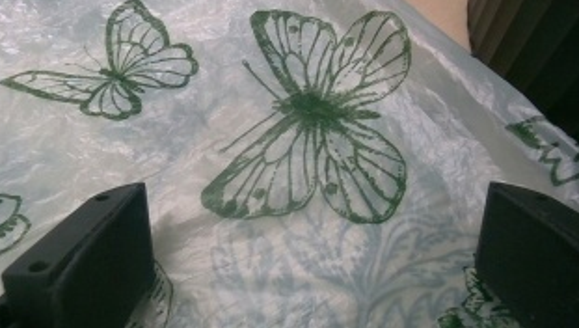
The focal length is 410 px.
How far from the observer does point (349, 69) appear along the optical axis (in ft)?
0.44

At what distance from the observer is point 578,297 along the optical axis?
6.4cm

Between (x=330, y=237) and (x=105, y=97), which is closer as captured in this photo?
(x=330, y=237)

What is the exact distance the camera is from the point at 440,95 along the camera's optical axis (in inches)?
5.24

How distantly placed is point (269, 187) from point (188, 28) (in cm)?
7.1

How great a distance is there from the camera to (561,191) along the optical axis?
0.10 m

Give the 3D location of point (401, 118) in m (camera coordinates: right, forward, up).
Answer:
(0.035, 0.128, 0.014)

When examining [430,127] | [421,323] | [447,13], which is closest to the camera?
[421,323]

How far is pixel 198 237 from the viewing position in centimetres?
10.7

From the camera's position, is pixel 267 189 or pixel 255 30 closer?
pixel 267 189

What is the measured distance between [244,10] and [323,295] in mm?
106

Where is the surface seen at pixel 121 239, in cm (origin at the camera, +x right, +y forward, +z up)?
(-3.2, 7.7, -1.5)

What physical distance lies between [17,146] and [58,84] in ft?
0.08

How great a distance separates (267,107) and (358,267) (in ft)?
0.19

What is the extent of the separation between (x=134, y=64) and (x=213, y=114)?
0.117 ft

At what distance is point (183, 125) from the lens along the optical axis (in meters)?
0.12

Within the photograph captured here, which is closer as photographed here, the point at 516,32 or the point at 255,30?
the point at 516,32

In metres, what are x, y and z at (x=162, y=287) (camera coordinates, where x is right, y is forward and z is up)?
(-0.032, 0.101, -0.032)

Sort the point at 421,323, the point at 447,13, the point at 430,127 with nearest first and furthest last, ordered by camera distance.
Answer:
the point at 421,323
the point at 430,127
the point at 447,13

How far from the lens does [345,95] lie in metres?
0.13

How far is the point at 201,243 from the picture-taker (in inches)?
4.20

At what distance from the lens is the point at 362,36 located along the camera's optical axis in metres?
0.14

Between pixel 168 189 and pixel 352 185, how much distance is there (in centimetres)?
5.3
